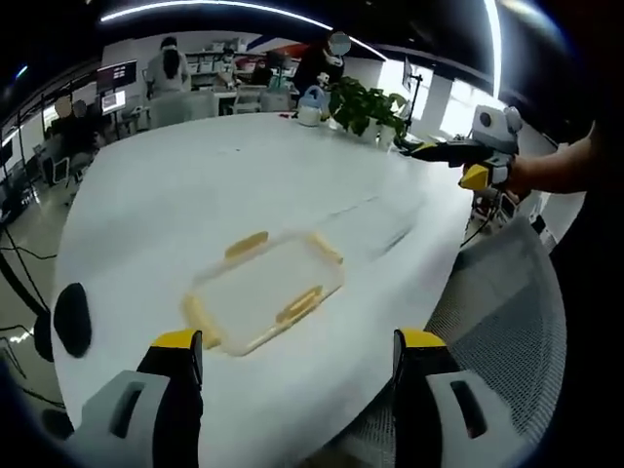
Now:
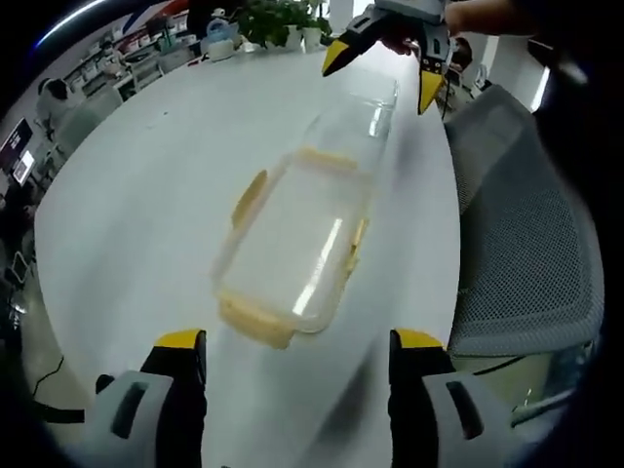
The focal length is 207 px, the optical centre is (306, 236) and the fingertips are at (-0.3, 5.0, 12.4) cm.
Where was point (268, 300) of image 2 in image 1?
[214, 313]
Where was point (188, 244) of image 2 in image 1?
[192, 252]
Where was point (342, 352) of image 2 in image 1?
[255, 383]
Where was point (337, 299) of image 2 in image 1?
[261, 341]
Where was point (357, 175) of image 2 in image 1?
[337, 269]
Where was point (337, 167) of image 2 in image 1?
[327, 256]
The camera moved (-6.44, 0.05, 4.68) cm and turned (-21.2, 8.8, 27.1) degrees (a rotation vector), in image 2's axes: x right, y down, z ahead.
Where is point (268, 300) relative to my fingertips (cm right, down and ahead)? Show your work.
Match in image 1: (214, 313)
Lens distortion: large, but it has little effect on this depth
Without the rotation = (214, 313) rotated by (21.2, -8.8, -27.1) degrees = (213, 277)
Shift in x = 213 - 268 = -55 px
Pixels from centre = 213 - 306 = -93 px
Depth = (focal length * move right - pixels from centre * move ahead) / shift = (207 * (-6.44) - (-93) * 4.68) / (-55) = (-1333.08 - (-435.24)) / (-55) = -897.84 / (-55) = 16.3 cm
Right of the camera ~ -3.1 cm
Down from the camera ~ 5.3 cm
From the fingertips = (right, down, depth) - fingertips = (-3.1, 5.3, 16.3) - (-0.3, 5.0, 12.4) = (-2.8, 0.3, 3.9) cm
Between the fingers? no
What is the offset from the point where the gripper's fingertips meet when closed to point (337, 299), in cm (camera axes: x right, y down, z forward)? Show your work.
Match in image 1: (261, 341)
Lens distortion: large, but it has little effect on this depth
Without the rotation = (261, 341) rotated by (21.2, -8.8, -27.1) degrees = (267, 275)
Shift in x = 267 - 337 = -70 px
Pixels from centre = 267 - 306 = -39 px
Depth = (focal length * move right - pixels from centre * move ahead) / shift = (207 * (-6.44) - (-39) * 4.68) / (-70) = (-1333.08 - (-182.52)) / (-70) = -1150.56 / (-70) = 16.4 cm
Right of the camera ~ 2.6 cm
Down from the camera ~ 5.3 cm
From the fingertips = (right, down, depth) - fingertips = (2.6, 5.3, 16.4) - (-0.3, 5.0, 12.4) = (2.9, 0.3, 4.0) cm
Between the fingers? no
